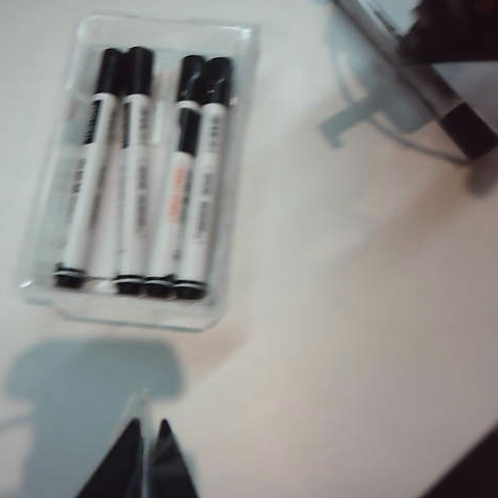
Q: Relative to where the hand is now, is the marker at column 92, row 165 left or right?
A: left
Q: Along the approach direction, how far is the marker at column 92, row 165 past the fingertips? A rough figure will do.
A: 0.18 metres
